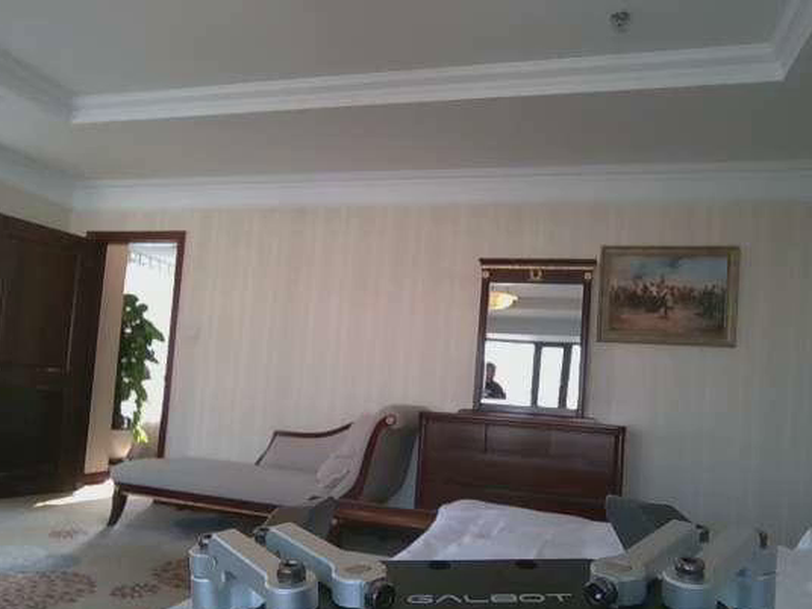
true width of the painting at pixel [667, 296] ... 2.6 ft
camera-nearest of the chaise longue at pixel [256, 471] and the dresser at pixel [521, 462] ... the dresser
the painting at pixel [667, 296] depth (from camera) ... 11.8 ft
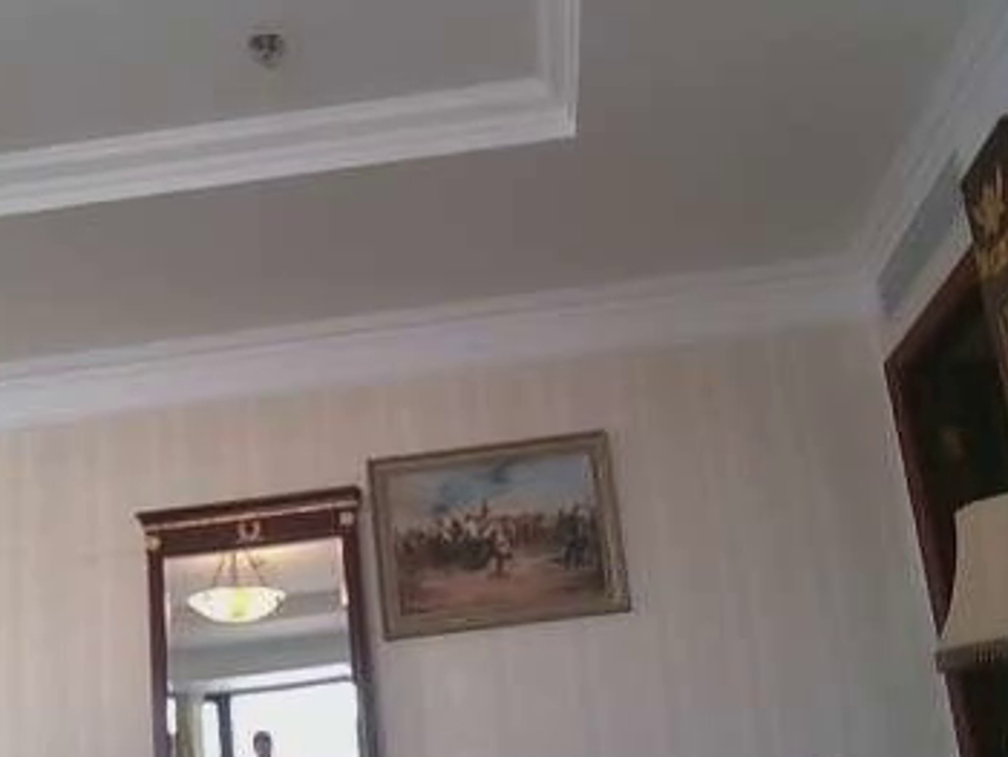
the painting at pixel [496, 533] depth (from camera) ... 12.0 ft
